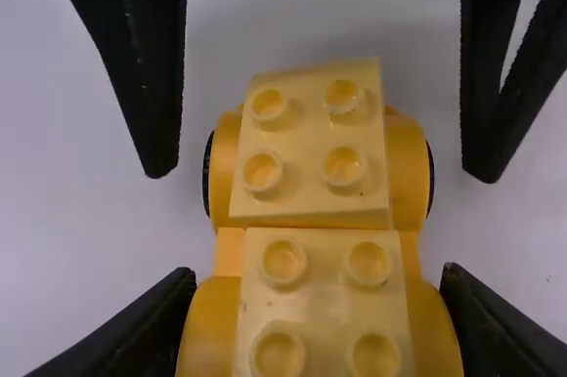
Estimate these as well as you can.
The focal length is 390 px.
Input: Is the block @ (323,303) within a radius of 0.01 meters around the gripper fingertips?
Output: nope
